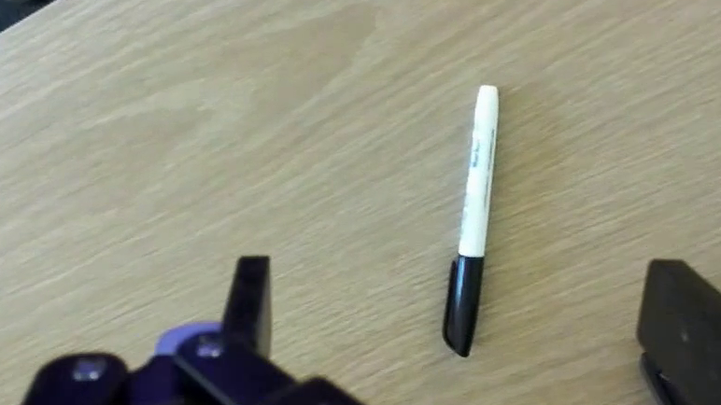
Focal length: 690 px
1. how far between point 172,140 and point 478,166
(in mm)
169 millimeters
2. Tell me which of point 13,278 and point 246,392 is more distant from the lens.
point 13,278
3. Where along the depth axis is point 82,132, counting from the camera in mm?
386 millimeters
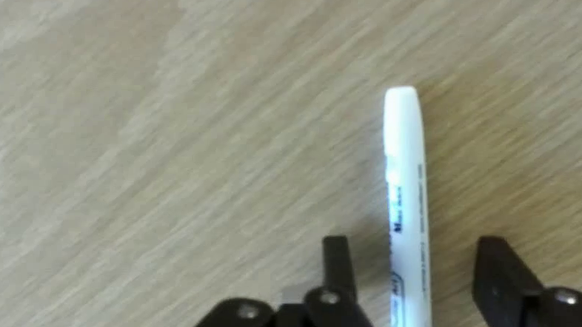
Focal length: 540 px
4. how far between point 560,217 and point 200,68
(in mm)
122 millimeters
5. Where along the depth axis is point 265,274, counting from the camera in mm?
180 millimeters
